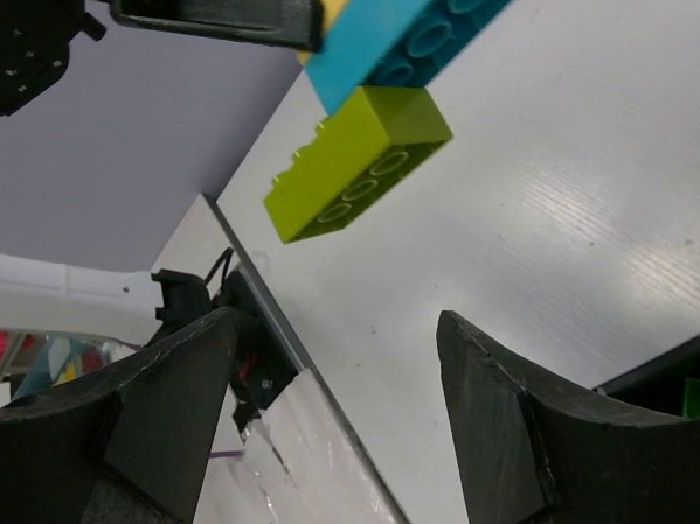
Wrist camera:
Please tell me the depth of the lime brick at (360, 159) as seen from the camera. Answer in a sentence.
Judging by eye, the lime brick at (360, 159) is 13 centimeters from the camera.
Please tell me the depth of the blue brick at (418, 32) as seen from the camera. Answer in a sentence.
Judging by eye, the blue brick at (418, 32) is 11 centimeters from the camera.
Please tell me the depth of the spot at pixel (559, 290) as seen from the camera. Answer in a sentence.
Judging by eye, the spot at pixel (559, 290) is 37 centimeters from the camera.
